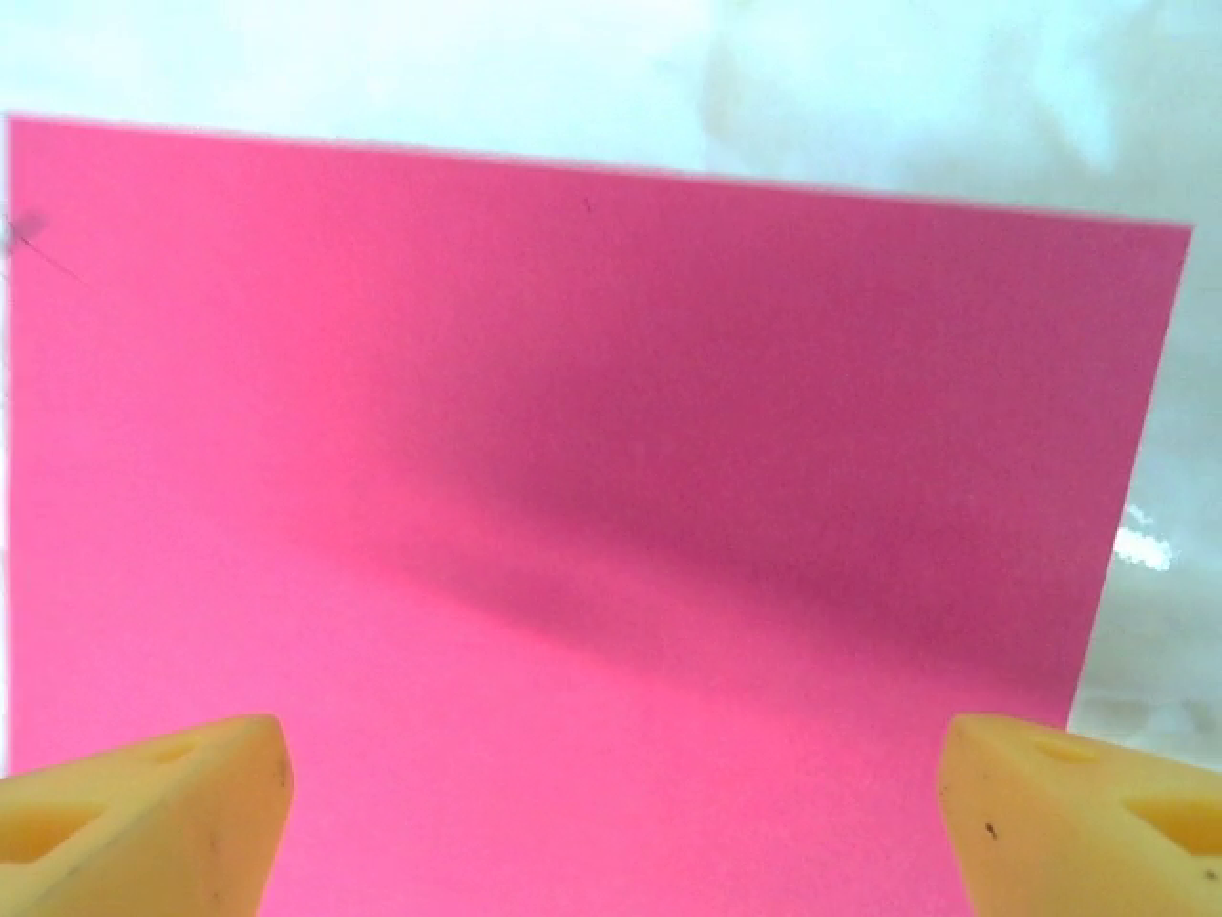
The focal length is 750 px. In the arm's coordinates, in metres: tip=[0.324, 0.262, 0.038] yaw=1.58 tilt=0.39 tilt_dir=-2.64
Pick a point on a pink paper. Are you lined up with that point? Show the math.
Pink paper: pixel (613, 511)
Where the gripper would land: (649, 666)
Gap right in the image ~ -0.006 m
Gap up in the image ~ 0.026 m
Image right, in the arm's axes = (cos(yaw), sin(yaw)) = (cos(1.58), sin(1.58)) = (-0.009, 1.000)
Image up, in the arm's axes = (-sin(yaw), cos(yaw)) = (-1.000, -0.009)
Move = gap right * image right + gap up * image up = -0.006 * (-0.009, 1.000) + 0.026 * (-1.000, -0.009) = (-0.026, -0.006) m
Goal = tip + move = (0.324, 0.262) + (-0.026, -0.006) = (0.298, 0.256) m
Distance to move = sqrt((-0.026)**2 + (-0.006)**2) = 0.027 m
Lined up (within 0.02 m)? 0.027 >= 0.02, so no
